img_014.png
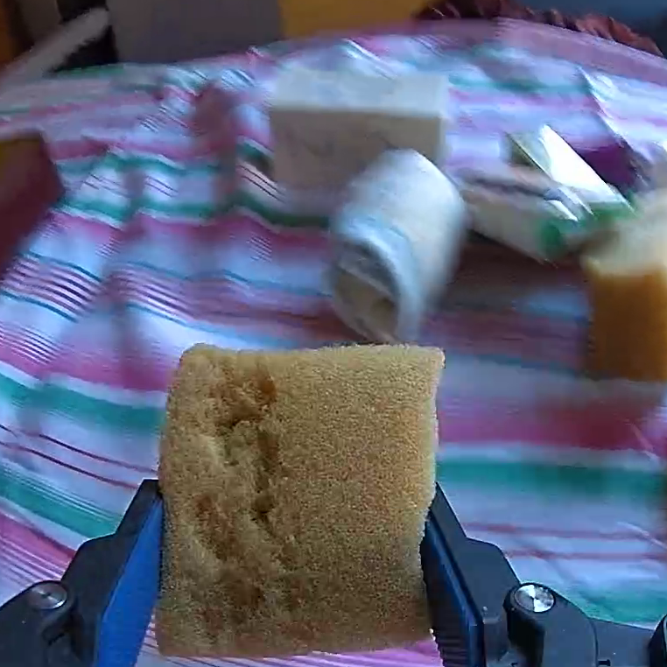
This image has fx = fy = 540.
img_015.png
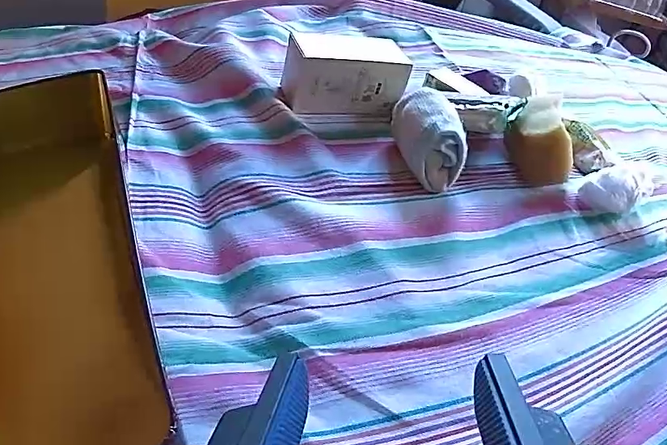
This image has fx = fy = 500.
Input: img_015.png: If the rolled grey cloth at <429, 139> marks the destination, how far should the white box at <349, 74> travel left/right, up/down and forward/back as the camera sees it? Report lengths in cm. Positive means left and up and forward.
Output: -5.9, -6.5, -5.6
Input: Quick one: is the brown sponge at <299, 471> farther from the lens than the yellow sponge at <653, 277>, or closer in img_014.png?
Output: closer
